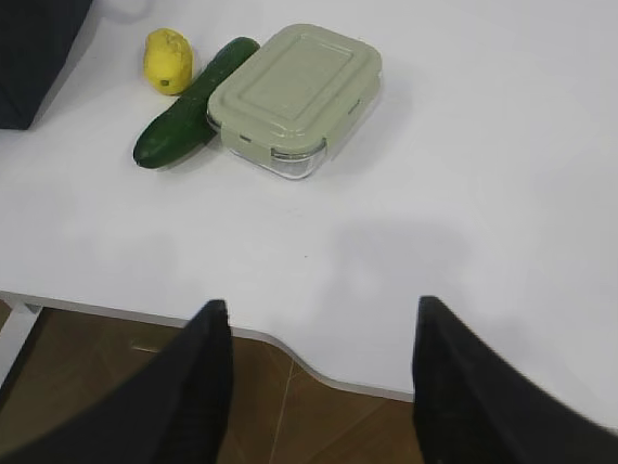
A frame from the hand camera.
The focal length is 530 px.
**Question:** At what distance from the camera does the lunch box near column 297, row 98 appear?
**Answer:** I'd estimate 40.9 centimetres.

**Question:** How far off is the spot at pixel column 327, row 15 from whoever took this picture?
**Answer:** I'd estimate 56.6 centimetres.

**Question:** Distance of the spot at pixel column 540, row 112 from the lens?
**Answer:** Estimated at 47.1 centimetres.

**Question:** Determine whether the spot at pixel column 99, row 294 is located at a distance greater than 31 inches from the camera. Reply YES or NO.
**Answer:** NO.

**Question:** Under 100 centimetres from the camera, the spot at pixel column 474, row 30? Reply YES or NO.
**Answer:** YES.

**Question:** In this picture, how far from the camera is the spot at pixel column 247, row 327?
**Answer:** I'd say 36.6 centimetres.

